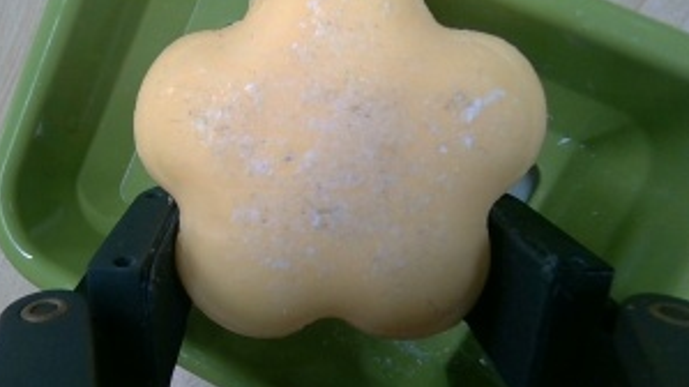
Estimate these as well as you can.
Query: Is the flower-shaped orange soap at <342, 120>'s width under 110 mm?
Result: Yes
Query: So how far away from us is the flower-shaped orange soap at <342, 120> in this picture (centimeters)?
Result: I'd say 6.2 cm.
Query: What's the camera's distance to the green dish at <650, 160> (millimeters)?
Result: Roughly 94 mm.
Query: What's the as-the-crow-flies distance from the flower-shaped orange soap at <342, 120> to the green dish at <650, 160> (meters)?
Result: Straight line: 0.071 m.
